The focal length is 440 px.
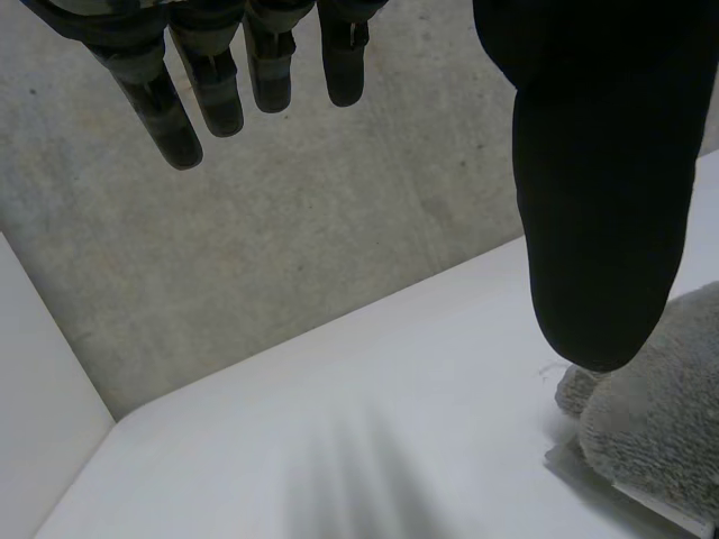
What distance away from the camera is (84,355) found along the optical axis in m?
0.664

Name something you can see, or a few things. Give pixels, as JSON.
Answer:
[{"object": "cloth", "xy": [657, 416]}]

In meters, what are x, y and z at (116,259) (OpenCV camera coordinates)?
(-0.362, -0.020, 0.649)

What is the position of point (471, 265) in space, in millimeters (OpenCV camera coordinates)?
(178, -12, 711)

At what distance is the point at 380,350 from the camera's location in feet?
1.805

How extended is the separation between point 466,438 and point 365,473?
0.085 m

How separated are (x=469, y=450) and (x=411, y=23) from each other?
24.09 inches

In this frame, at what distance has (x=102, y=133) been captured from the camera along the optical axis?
0.617 metres

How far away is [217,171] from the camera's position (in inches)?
25.70

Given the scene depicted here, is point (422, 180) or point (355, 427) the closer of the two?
point (355, 427)

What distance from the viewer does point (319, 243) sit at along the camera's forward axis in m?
0.697

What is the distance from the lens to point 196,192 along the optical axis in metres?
0.652

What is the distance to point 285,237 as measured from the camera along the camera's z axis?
2.253ft

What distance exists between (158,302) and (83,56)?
0.356 meters

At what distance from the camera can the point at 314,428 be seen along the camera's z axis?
1.431 ft

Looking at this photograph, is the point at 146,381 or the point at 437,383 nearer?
the point at 437,383

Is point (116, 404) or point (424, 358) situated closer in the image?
point (424, 358)

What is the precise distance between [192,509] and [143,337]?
1.204 feet
